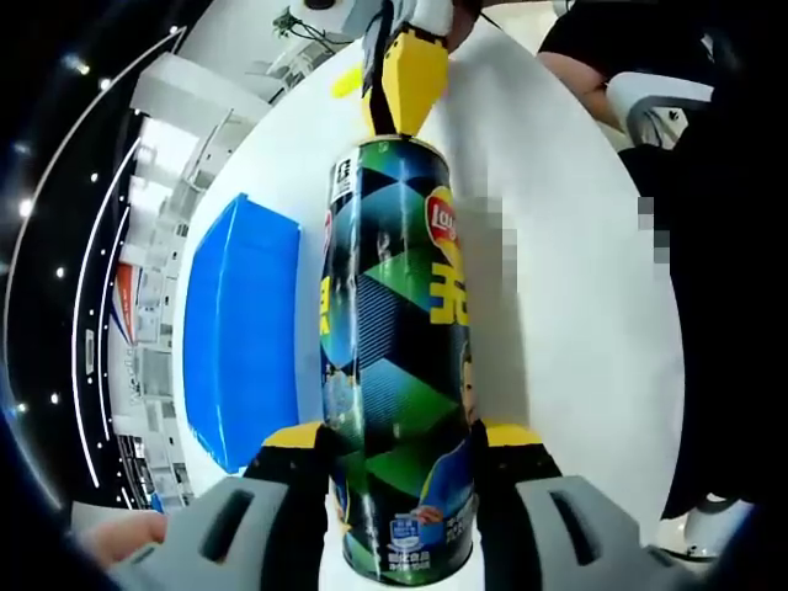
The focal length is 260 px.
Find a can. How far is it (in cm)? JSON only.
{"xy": [395, 347], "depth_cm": 8.5}
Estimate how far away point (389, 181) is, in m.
0.10
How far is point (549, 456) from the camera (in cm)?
6.5
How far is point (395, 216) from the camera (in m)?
0.10
